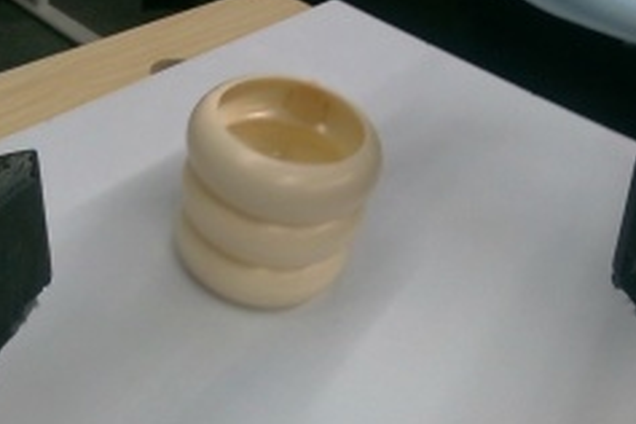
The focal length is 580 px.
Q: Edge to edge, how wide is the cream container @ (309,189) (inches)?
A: 3.7 inches.
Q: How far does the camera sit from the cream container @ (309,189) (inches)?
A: 10.6 inches.
